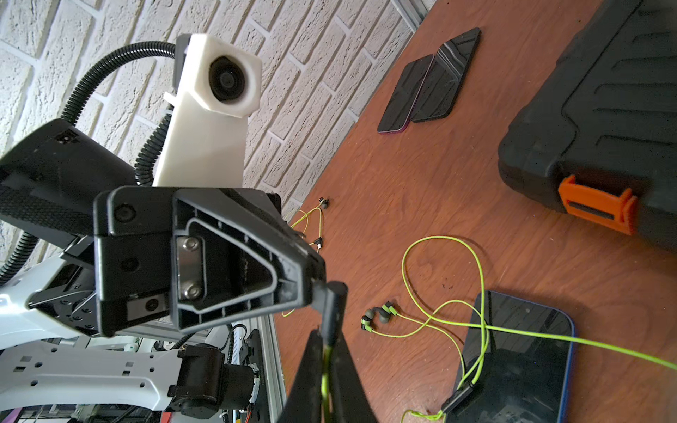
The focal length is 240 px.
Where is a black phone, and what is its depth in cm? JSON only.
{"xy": [403, 99], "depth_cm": 43.4}
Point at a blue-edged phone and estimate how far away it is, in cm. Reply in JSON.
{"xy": [520, 392], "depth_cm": 17.4}
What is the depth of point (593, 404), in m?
0.15
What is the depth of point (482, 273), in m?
0.23
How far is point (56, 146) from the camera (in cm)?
15.2
